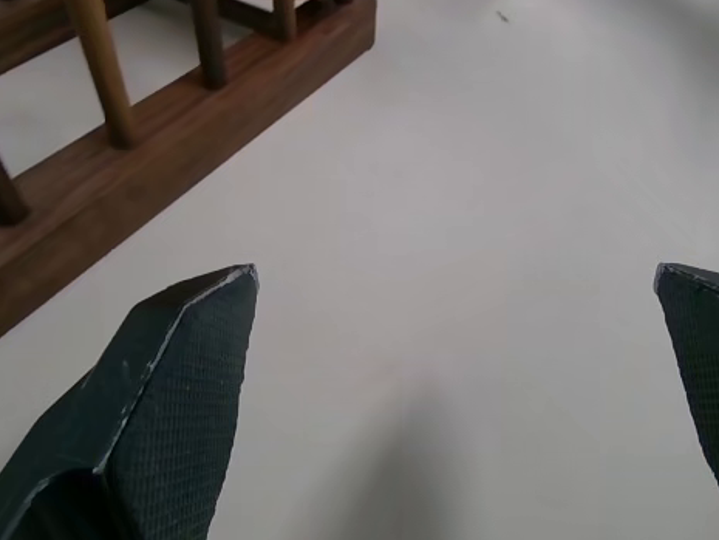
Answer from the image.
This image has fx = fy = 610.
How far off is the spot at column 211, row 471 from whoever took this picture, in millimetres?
82 mm
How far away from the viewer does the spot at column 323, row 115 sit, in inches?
9 in
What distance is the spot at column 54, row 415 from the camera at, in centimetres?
6 cm
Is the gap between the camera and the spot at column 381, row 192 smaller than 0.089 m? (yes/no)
No
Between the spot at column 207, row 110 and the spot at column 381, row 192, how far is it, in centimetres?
6 cm
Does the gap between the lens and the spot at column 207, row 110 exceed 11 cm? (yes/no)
Yes
